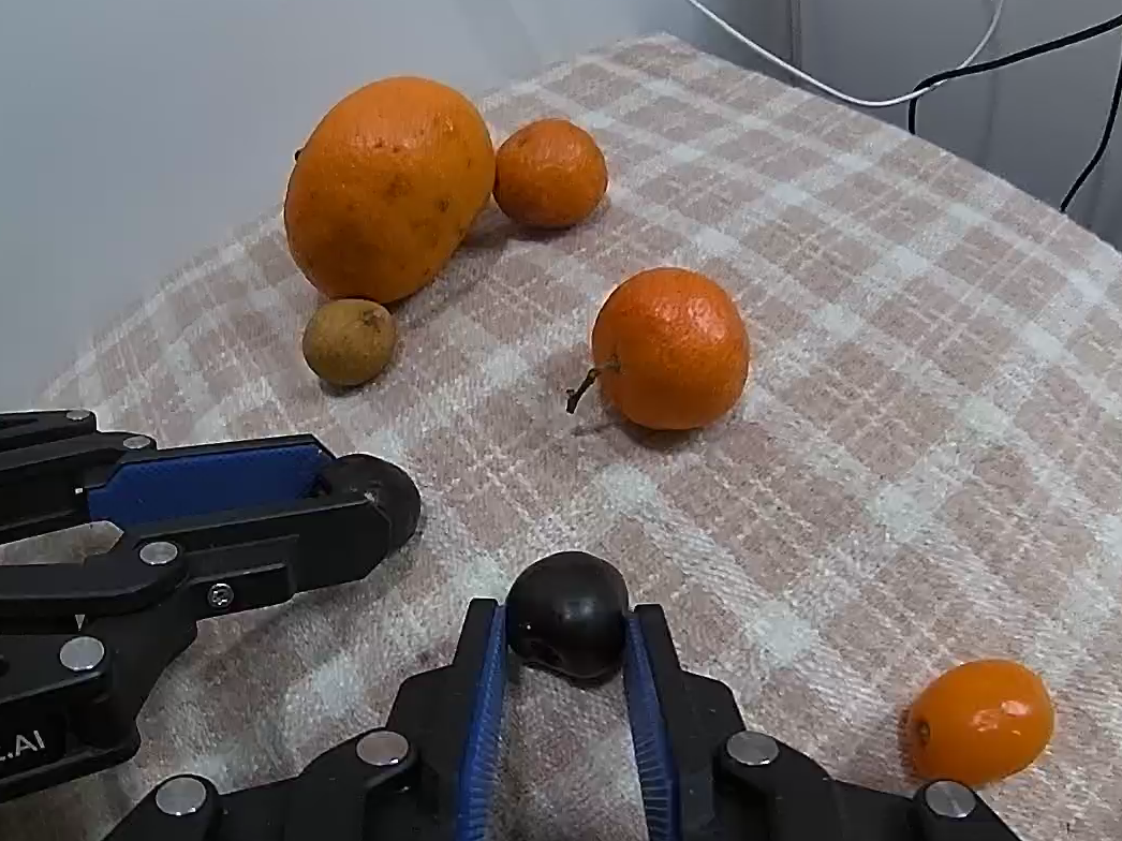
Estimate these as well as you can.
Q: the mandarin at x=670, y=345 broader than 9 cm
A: No.
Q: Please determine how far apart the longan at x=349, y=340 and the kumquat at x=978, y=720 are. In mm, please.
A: 172 mm.
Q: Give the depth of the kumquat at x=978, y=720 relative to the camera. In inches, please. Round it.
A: 3 in.
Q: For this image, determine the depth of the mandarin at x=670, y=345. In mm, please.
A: 136 mm.
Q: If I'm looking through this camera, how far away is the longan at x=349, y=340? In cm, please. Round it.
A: 17 cm.
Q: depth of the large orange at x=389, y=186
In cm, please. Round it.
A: 16 cm.
